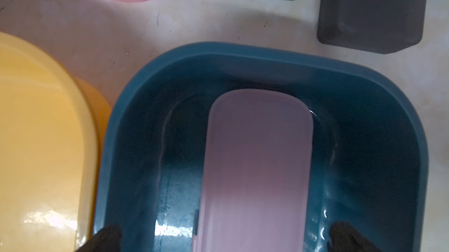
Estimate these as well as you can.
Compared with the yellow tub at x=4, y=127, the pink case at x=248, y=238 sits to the right in the photo.
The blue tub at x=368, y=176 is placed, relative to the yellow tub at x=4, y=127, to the right in this shot.
